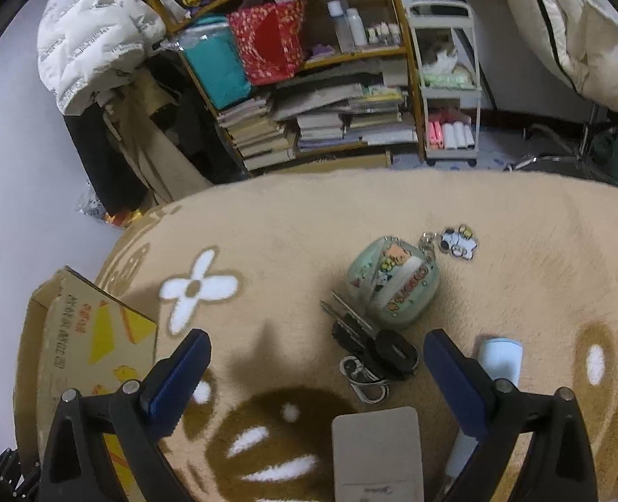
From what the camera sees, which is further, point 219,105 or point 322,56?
point 219,105

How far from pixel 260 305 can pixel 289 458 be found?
0.377ft

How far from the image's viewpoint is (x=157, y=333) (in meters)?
0.21

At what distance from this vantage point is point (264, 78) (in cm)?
62.1

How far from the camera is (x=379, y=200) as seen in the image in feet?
0.74

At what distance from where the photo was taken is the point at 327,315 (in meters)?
0.17

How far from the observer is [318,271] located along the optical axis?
19.8cm

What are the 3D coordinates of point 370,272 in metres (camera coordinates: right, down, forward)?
(0.039, 0.014, 0.162)

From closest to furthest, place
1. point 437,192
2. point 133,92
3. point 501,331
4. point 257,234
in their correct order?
point 501,331, point 437,192, point 257,234, point 133,92

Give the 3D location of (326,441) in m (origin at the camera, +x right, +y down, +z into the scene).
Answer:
(0.010, 0.114, 0.124)

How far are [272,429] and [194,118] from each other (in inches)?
42.19

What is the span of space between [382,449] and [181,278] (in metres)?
0.23

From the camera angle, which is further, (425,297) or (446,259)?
(446,259)

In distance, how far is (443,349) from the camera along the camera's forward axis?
0.273ft

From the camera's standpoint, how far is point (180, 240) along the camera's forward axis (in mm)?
291

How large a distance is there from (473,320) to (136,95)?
41.03 inches

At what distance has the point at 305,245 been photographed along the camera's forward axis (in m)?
0.22

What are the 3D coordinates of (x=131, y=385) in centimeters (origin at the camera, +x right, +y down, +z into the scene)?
(-5.9, 4.4, 6.2)

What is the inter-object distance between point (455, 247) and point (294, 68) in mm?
685

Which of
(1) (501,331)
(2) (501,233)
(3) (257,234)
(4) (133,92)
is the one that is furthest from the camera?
(4) (133,92)

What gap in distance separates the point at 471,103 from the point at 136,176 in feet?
4.47

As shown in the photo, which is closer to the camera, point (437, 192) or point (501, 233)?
point (501, 233)

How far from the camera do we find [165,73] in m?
0.69
